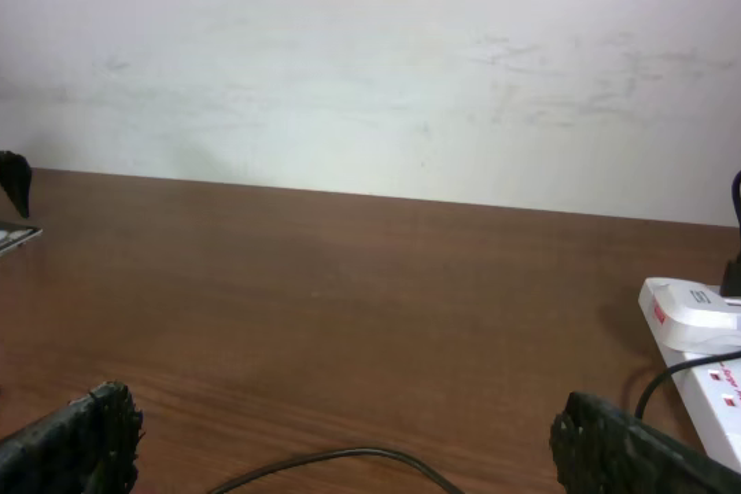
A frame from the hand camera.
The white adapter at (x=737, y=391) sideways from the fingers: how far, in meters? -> 0.246 meters to the right.
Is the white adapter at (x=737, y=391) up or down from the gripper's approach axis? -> Down.
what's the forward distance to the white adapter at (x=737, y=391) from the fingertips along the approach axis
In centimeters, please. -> 14.8 centimeters.
